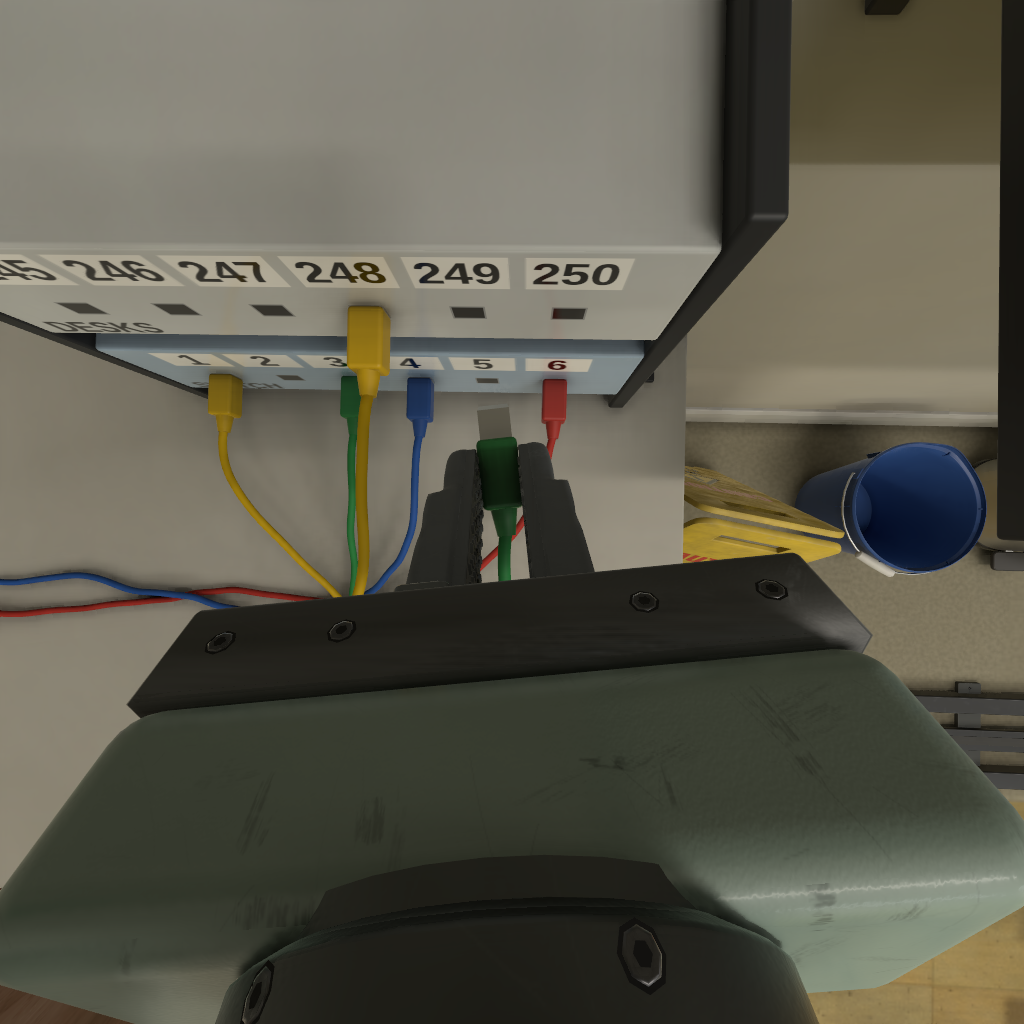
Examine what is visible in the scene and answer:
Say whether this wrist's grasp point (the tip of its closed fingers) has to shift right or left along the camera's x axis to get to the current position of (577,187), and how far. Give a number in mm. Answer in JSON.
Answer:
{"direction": "right", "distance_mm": 26}

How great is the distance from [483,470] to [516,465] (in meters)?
0.012

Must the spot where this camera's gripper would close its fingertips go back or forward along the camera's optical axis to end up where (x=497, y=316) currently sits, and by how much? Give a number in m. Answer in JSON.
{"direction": "forward", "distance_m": 0.023}

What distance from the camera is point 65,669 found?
0.342 meters

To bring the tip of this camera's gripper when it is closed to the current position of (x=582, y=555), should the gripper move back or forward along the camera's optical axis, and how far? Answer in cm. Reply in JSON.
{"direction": "back", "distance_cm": 6.2}

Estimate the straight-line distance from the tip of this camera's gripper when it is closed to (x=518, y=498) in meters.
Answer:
0.015

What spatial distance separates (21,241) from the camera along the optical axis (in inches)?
5.70

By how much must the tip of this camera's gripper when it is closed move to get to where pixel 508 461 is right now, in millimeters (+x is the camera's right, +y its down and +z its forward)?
(3, -2, -7)

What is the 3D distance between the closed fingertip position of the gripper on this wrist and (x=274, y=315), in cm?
12.4

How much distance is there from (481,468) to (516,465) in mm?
13

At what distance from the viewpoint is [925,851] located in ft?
0.136

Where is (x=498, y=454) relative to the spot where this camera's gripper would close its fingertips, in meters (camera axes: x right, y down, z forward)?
(0.000, -0.005, -0.007)

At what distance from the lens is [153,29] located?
144 millimetres

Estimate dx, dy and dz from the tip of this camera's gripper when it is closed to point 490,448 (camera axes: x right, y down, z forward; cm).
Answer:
(-0.3, -0.7, -0.7)

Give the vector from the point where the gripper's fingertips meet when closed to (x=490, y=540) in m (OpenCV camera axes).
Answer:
(-0.012, 0.038, 0.170)

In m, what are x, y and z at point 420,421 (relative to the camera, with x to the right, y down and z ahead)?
(-0.057, -0.056, 0.268)

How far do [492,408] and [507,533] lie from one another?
4.6 cm

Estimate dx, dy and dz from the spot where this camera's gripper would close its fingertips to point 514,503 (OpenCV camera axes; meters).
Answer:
(0.005, 0.013, -0.007)

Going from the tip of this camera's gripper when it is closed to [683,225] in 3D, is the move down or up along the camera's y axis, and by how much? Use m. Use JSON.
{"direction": "up", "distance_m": 0.075}

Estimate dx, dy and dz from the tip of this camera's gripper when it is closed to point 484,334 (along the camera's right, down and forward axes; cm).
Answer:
(-0.8, -6.8, 4.1)
